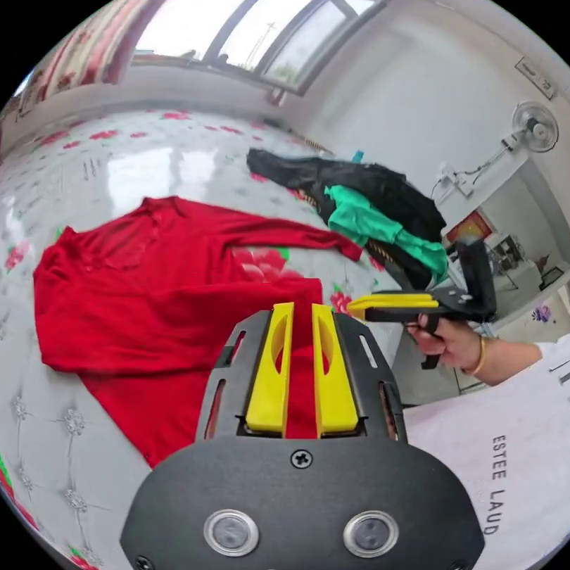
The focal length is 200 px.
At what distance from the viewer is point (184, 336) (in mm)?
224

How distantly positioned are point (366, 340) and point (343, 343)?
0.013m

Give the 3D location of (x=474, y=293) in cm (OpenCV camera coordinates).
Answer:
(20.7, 0.3, 15.3)

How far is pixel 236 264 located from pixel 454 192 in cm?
171.2

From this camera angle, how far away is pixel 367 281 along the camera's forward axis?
499mm

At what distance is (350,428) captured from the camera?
54 millimetres

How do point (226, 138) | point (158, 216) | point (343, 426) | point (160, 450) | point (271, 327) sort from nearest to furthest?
point (343, 426) < point (271, 327) < point (160, 450) < point (158, 216) < point (226, 138)

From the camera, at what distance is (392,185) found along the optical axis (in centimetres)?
60.5

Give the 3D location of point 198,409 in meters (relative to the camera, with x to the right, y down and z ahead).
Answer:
(-0.101, 0.134, 0.180)

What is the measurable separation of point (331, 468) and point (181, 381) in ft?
0.696

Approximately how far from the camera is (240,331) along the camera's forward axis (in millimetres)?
97

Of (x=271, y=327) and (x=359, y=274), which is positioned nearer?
(x=271, y=327)

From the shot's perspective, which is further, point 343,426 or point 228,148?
point 228,148

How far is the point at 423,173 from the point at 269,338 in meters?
1.785

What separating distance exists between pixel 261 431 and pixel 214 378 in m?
0.029

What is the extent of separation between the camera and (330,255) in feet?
1.622

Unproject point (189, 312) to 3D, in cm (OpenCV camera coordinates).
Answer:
(-12.2, 3.2, 23.6)

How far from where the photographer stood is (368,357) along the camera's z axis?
0.259 feet

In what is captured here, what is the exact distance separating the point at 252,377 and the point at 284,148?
1.378 metres

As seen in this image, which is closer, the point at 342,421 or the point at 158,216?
the point at 342,421

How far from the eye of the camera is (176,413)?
0.553ft

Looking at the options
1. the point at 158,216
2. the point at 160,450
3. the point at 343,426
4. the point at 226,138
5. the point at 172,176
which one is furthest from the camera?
the point at 226,138

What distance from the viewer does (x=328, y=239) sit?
0.513 m
